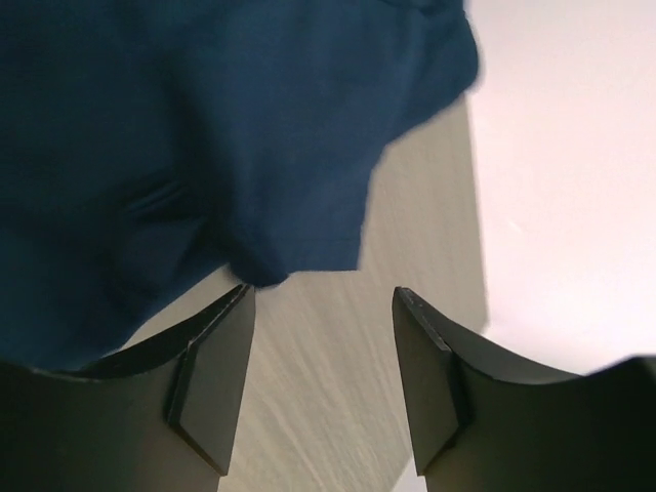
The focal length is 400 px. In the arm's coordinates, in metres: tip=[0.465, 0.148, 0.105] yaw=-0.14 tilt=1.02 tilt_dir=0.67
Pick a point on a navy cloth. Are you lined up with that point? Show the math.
Navy cloth: pixel (186, 137)
Where the gripper would land, going straight down: (217, 262)
Offset right in the image ~ -0.016 m
Offset up in the image ~ 0.057 m
Image right, in the arm's axes = (cos(yaw), sin(yaw)) = (cos(-0.14), sin(-0.14)) = (0.990, -0.140)
Image up, in the arm's axes = (-sin(yaw), cos(yaw)) = (0.140, 0.990)
Move = offset right * image right + offset up * image up = -0.016 * (0.990, -0.140) + 0.057 * (0.140, 0.990) = (-0.008, 0.059) m
Goal = tip + move = (0.465, 0.148) + (-0.008, 0.059) = (0.457, 0.207) m
Distance to move = sqrt((-0.008)**2 + 0.059**2) = 0.060 m
Lined up (within 0.02 m)? 0.060 >= 0.02, so no
